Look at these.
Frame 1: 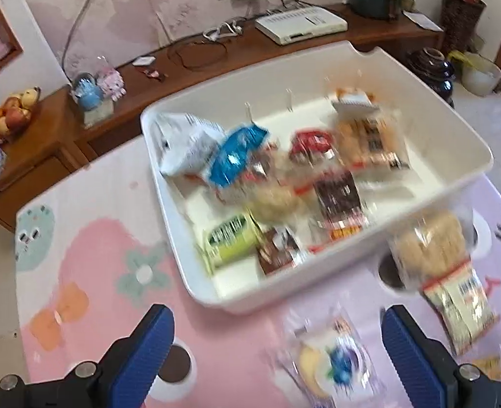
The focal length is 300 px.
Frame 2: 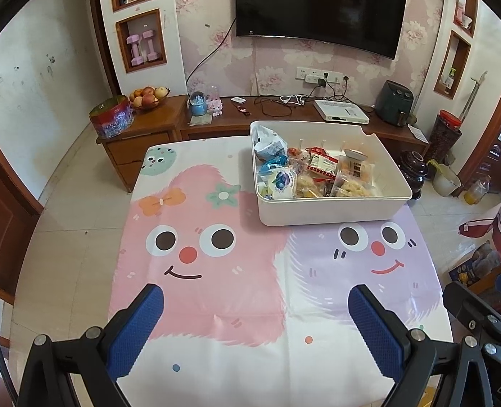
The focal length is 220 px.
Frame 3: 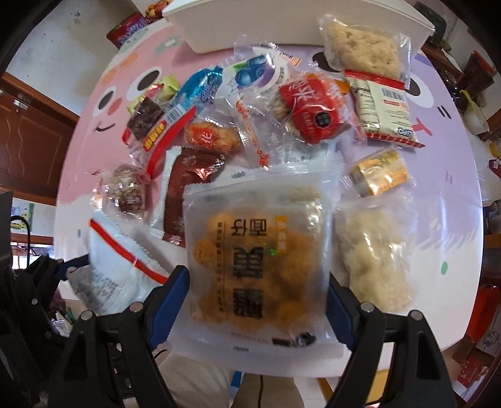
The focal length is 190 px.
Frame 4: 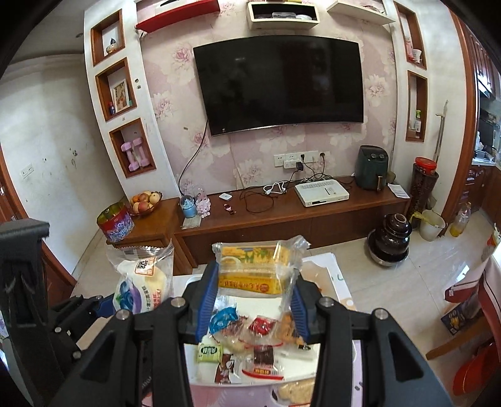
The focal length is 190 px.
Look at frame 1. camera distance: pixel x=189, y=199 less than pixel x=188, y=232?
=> Nope.
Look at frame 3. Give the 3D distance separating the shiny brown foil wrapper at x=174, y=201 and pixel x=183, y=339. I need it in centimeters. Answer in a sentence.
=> A straight line from the shiny brown foil wrapper at x=174, y=201 to pixel x=183, y=339 would be 12.1 centimeters long.
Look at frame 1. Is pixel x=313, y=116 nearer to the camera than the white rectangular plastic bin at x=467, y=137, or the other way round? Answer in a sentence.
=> Weighing the white rectangular plastic bin at x=467, y=137 against pixel x=313, y=116 for camera distance, the nearer is the white rectangular plastic bin at x=467, y=137.
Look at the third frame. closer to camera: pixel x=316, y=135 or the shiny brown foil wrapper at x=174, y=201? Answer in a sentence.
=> In the depth comparison of pixel x=316, y=135 and the shiny brown foil wrapper at x=174, y=201, the closer one is pixel x=316, y=135.
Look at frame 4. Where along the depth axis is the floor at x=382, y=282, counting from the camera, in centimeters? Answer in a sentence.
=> The camera is separated from the floor at x=382, y=282 by 100.0 centimeters.
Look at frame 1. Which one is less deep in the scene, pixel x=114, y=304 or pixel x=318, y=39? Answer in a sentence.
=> From the camera's viewpoint, the closer of pixel x=114, y=304 and pixel x=318, y=39 is pixel x=114, y=304.
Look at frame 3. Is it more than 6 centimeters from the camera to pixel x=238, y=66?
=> Yep.
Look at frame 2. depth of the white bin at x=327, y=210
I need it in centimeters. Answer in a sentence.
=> The white bin at x=327, y=210 appears at a camera distance of 36.3 centimeters.
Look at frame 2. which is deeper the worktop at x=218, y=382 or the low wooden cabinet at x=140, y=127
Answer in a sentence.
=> Of the worktop at x=218, y=382 and the low wooden cabinet at x=140, y=127, the camera is farther from the low wooden cabinet.
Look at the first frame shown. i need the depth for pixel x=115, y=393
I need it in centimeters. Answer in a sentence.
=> Measured from the camera, pixel x=115, y=393 is 6.3 centimeters away.
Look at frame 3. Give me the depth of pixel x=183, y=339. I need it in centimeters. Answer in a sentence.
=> The picture puts pixel x=183, y=339 at a depth of 13.7 centimeters.
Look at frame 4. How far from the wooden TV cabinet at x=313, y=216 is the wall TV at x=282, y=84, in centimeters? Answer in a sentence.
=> The Euclidean distance from the wall TV at x=282, y=84 to the wooden TV cabinet at x=313, y=216 measures 83.2 centimeters.
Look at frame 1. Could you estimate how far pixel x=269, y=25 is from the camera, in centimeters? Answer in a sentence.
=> The scene depth at pixel x=269, y=25 is 108.1 centimeters.
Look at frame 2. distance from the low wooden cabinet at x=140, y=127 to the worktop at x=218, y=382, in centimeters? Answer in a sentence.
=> The real-world distance between the low wooden cabinet at x=140, y=127 and the worktop at x=218, y=382 is approximately 114.8 centimeters.
